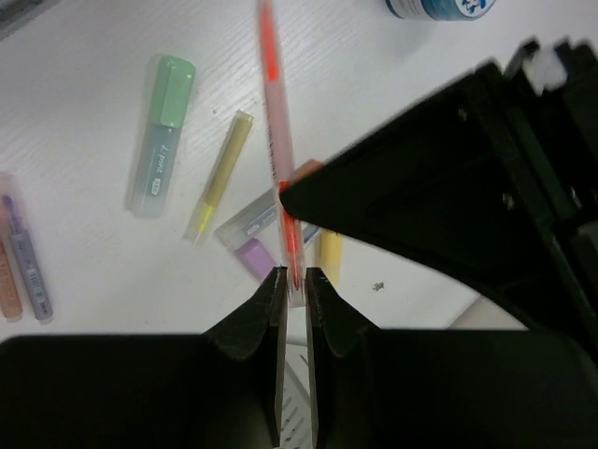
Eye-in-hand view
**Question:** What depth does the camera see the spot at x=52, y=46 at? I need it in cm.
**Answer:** Roughly 21.5 cm from the viewpoint.

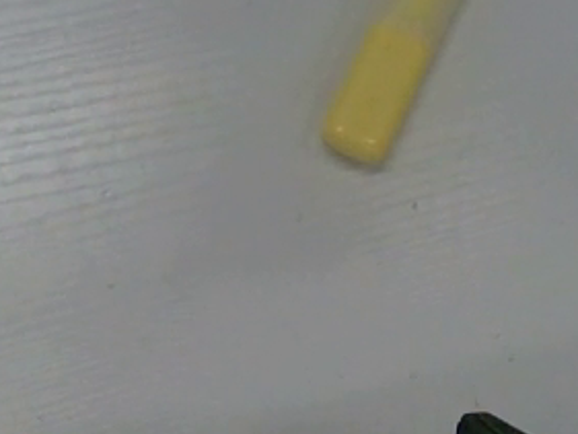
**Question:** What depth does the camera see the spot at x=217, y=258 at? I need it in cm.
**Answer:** Roughly 27.7 cm from the viewpoint.

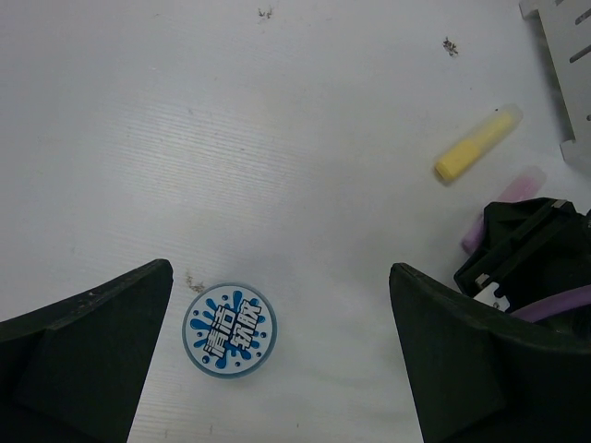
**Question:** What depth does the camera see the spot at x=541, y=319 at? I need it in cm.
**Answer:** Roughly 21.9 cm from the viewpoint.

